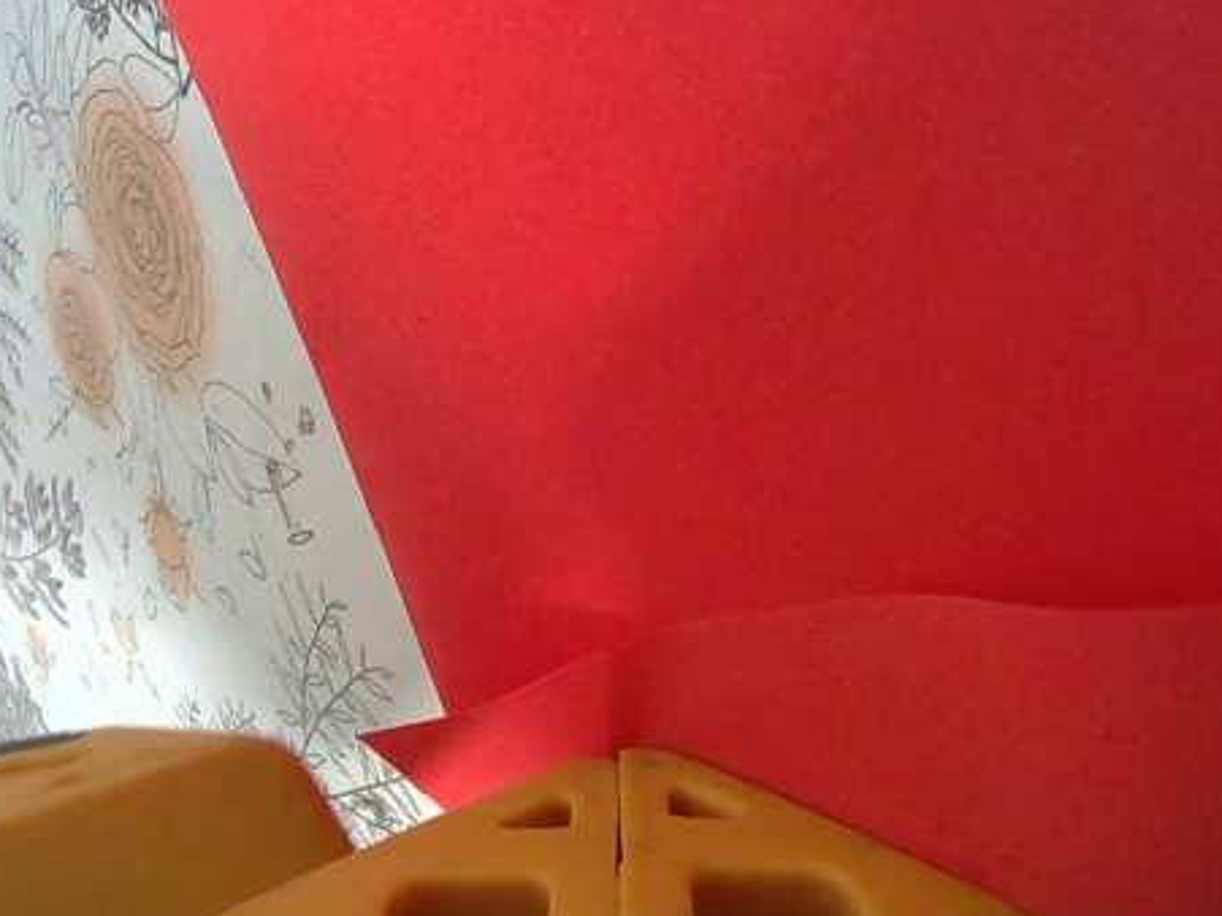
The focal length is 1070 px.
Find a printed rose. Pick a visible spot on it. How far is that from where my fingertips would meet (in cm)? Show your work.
Where the fingertips would meet: at (621, 812), depth ~ 9.4 cm
Printed rose: at (139, 210), depth ~ 14.1 cm
Ahead = object depth - fingertip depth = 14.1 - 9.4 = 4.7 cm
Right of the fingertips ~ -6.4 cm
Down from the fingertips ~ -6.3 cm
Straight-line distance = sqrt(ahead**2 + right**2 + down**2) = sqrt(4.7**2 + (-6.4)**2 + (-6.3)**2) = 10.1 cm
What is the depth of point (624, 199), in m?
0.075
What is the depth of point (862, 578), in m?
0.068
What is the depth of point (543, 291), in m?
0.084
